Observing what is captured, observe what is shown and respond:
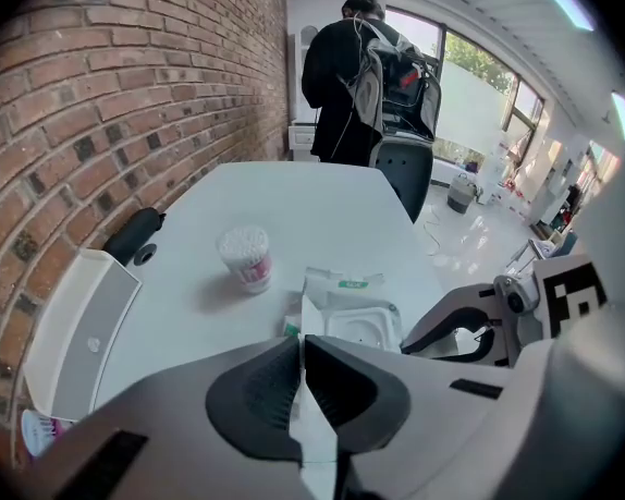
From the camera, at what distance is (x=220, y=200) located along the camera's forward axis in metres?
0.36

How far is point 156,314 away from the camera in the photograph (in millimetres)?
164

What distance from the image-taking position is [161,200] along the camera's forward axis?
33.8cm

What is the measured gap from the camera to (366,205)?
364 mm

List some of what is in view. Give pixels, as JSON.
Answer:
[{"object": "person", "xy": [332, 74]}]

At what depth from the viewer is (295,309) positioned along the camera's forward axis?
0.17 m

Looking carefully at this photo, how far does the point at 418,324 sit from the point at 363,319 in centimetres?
6.0

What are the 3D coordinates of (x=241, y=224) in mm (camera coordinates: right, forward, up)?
(-136, 298, 49)

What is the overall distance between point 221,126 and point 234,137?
0.13m

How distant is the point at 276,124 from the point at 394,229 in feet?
5.29

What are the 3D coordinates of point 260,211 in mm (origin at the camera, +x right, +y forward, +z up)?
(-107, 329, 80)

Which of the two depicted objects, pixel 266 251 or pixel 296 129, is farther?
pixel 296 129

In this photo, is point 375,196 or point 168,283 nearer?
point 168,283

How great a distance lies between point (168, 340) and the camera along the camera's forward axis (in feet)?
0.47

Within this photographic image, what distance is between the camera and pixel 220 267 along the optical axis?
22.7 centimetres

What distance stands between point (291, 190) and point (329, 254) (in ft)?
0.74

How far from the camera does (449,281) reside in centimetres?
124.9

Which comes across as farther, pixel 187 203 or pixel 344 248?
pixel 187 203
